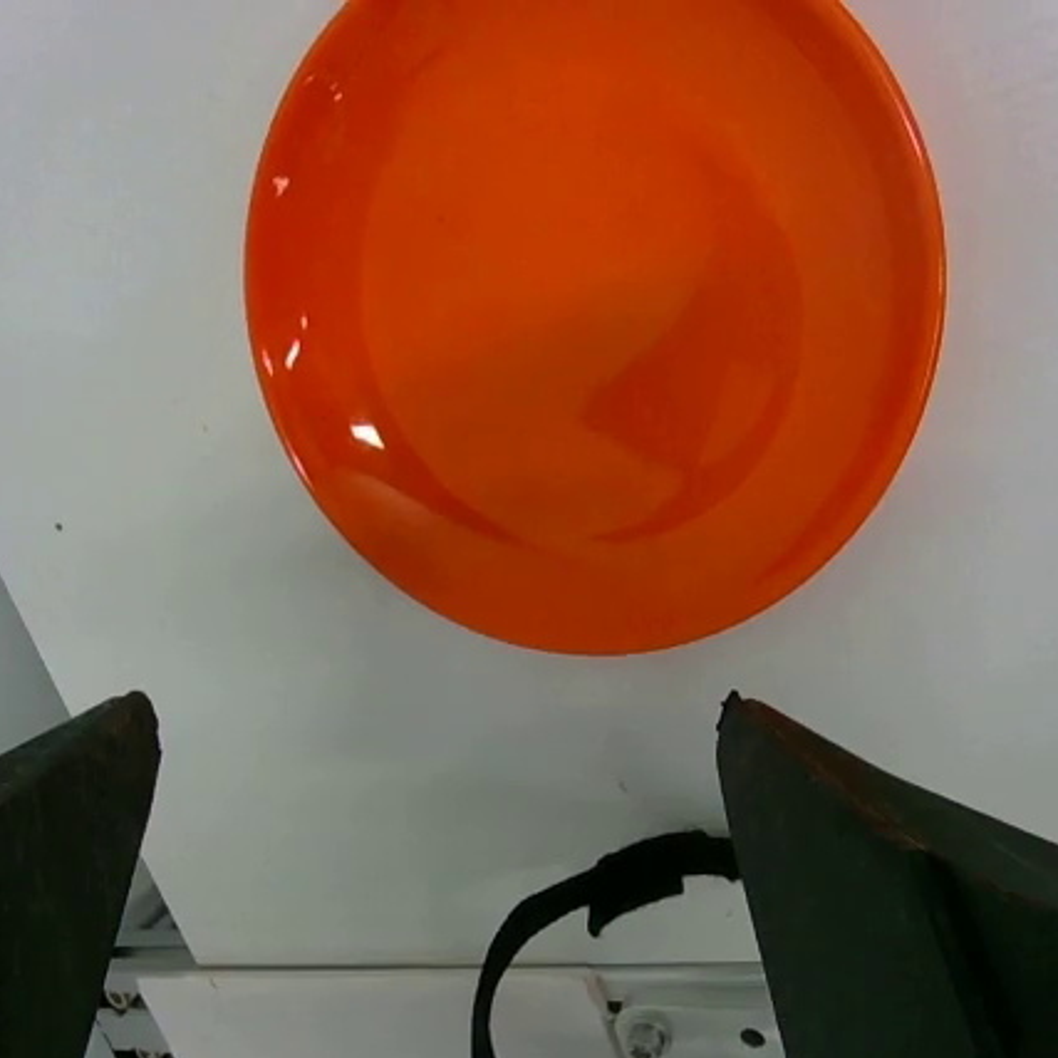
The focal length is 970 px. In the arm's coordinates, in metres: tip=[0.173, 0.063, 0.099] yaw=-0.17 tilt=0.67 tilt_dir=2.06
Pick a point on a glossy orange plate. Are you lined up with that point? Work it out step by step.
Glossy orange plate: at (593, 308)
Spot straight below the gripper: (616, 553)
Offset right in the image ≈ -0.007 m
Offset up in the image ≈ 0.054 m
Image right, in the arm's axes = (cos(yaw), sin(yaw)) = (cos(-0.17), sin(-0.17)) = (0.986, -0.169)
Image up, in the arm's axes = (-sin(yaw), cos(yaw)) = (0.169, 0.986)
Move = offset right * image right + offset up * image up = -0.007 * (0.986, -0.169) + 0.054 * (0.169, 0.986) = (0.002, 0.054) m
Target = tip + move = (0.173, 0.063) + (0.002, 0.054) = (0.175, 0.117) m
Length of the move = sqrt(0.002^2 + 0.054^2) = 0.054 m
Lined up (within 0.02 m)? 0.054 >= 0.02, so no
